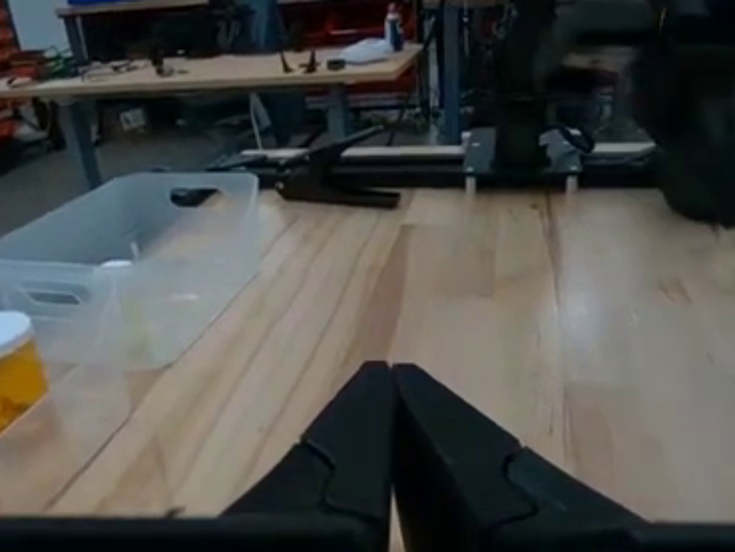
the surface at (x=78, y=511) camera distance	30.7 cm
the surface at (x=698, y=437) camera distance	34.0 cm
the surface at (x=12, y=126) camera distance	417.8 cm
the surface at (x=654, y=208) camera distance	64.0 cm
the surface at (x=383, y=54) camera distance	229.2 cm
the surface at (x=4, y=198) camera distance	363.8 cm
